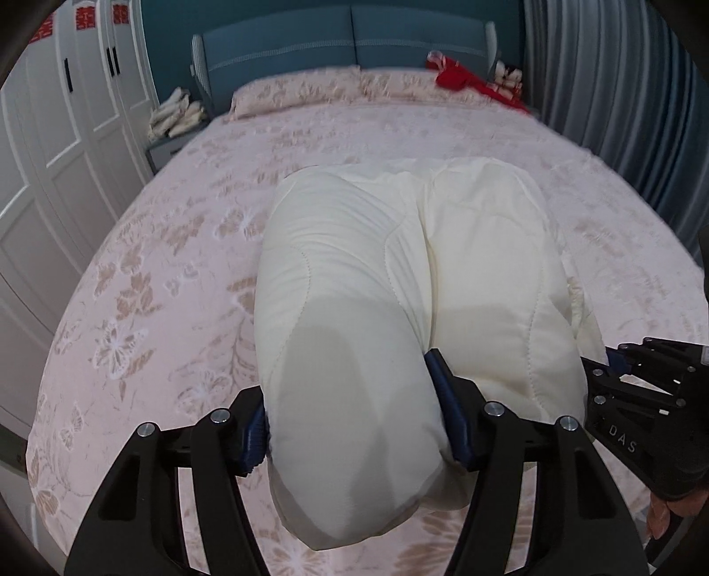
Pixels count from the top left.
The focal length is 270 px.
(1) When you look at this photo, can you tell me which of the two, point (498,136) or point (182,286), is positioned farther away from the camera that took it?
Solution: point (498,136)
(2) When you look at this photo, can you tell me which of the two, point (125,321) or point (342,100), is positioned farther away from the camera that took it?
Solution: point (342,100)
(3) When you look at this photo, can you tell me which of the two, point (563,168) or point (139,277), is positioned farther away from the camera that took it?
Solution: point (563,168)
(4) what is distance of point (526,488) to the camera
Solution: 0.156 meters
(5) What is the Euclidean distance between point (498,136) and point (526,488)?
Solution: 0.963 meters
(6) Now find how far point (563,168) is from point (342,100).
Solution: 0.970 meters
